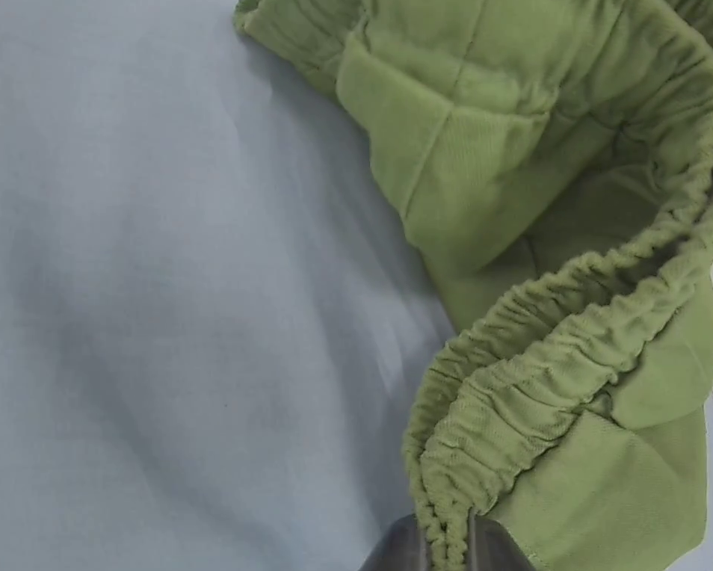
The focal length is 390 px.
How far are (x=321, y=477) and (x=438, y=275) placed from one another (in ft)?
0.293

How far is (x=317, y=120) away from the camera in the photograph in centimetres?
16.3

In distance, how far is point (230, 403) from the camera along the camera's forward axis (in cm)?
9.3

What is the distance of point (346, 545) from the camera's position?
0.090 meters

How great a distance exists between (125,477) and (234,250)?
6.5 centimetres

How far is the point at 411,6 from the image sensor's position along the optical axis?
9.0 cm

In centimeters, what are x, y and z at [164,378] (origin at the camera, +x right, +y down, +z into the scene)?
(-4.5, 2.0, 8.6)

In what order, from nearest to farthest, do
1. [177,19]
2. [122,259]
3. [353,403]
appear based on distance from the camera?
[122,259] < [353,403] < [177,19]

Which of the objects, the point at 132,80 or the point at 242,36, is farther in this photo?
the point at 242,36

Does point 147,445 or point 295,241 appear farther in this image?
point 295,241

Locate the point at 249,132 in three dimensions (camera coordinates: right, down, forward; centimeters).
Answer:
(-3.9, -5.4, 13.7)

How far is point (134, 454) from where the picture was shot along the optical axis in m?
0.075

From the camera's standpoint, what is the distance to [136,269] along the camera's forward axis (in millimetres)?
93

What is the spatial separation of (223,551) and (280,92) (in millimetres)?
161

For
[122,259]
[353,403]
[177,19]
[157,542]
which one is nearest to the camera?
[157,542]

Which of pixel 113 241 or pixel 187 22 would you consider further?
pixel 187 22

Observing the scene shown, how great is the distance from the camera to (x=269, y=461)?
0.298 feet

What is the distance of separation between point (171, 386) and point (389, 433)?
64 mm

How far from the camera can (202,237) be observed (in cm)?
10.8

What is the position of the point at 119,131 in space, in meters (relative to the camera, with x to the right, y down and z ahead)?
(-0.070, -0.044, 0.105)

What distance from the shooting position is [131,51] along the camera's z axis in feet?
0.390

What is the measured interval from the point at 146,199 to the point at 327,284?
0.059 meters

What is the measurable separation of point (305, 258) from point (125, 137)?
66mm
